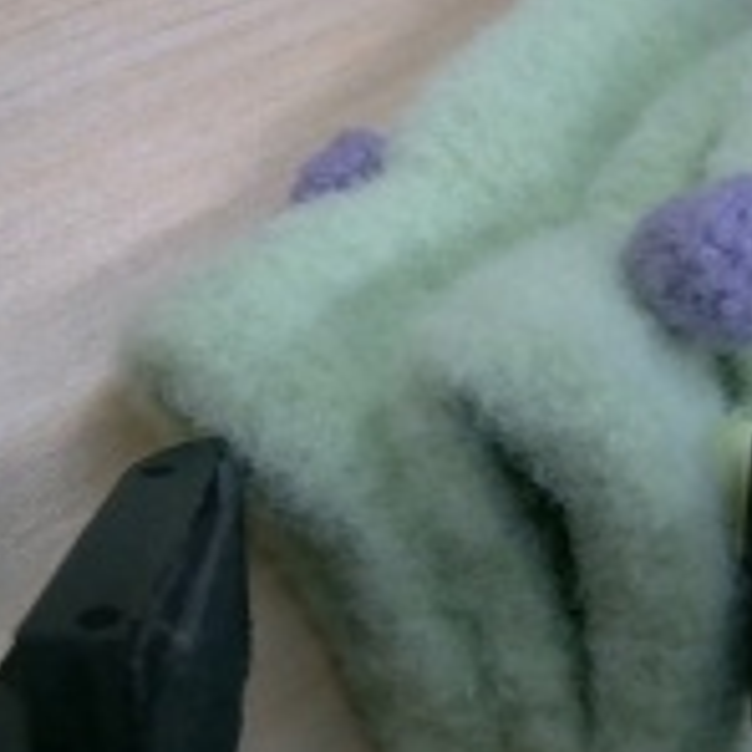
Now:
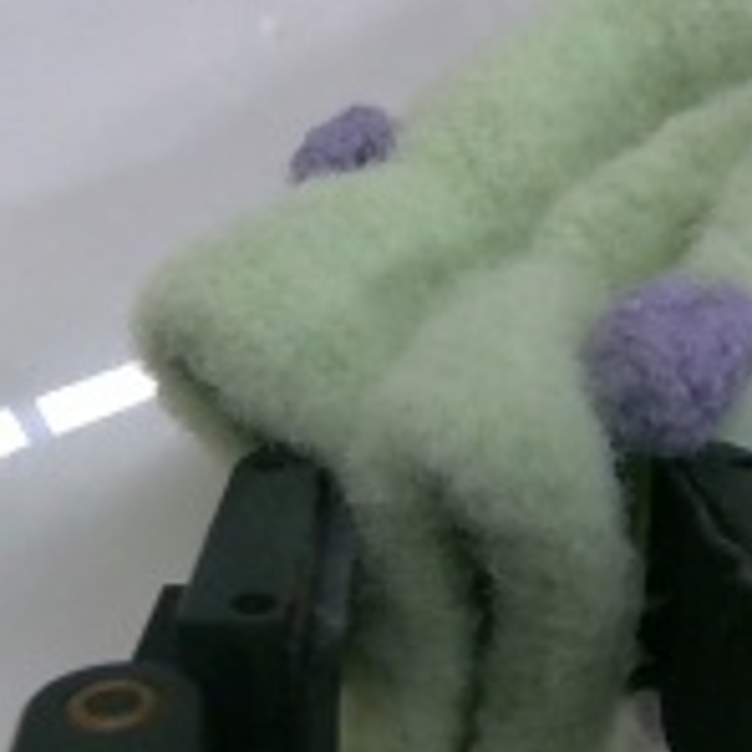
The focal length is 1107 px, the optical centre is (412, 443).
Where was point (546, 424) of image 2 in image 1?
moved
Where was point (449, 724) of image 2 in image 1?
moved
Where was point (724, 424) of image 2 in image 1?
moved
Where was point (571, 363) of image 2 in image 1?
moved
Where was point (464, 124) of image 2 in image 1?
moved
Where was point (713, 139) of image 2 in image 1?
moved
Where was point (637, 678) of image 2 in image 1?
on the gripper
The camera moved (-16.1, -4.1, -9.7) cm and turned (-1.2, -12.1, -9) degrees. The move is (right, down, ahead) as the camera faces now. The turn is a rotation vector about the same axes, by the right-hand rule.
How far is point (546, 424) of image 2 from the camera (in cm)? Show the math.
In image 1: it moved, so can't triangulate
Depth by eye ≈ 8.3 cm
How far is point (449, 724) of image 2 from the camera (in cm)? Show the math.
In image 1: it moved, so can't triangulate
Depth by eye ≈ 9.6 cm
